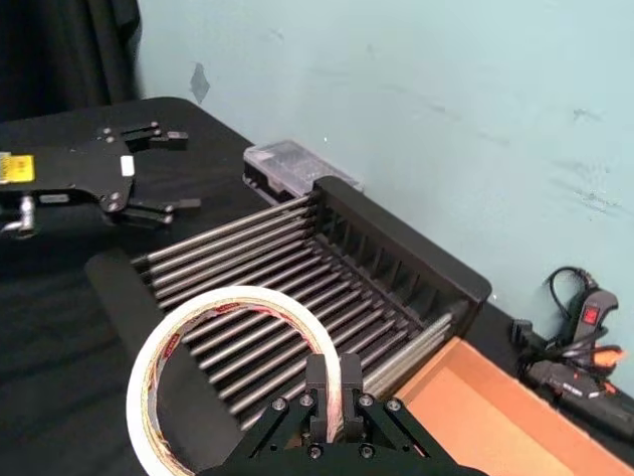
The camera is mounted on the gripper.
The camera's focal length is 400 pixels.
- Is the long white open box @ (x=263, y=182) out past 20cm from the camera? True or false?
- I don't see the long white open box anywhere in the frame.
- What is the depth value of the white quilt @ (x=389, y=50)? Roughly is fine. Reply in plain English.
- I'd need a view that shows the white quilt, and this one doesn't.
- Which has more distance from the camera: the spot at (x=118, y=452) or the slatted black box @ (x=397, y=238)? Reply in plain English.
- The slatted black box @ (x=397, y=238).
